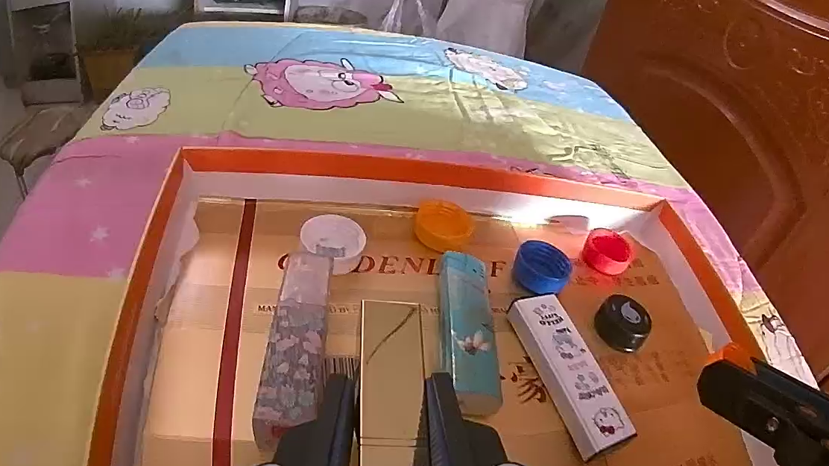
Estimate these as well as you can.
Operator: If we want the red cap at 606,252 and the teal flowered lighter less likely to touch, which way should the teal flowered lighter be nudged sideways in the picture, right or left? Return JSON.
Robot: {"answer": "left"}
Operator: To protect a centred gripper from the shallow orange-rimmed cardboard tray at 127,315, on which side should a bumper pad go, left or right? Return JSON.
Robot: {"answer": "left"}
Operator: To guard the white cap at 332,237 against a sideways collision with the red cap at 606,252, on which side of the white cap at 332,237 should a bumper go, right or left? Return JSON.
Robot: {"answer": "right"}
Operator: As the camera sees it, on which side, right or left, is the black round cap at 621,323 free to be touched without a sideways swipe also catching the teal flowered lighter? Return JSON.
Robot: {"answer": "right"}
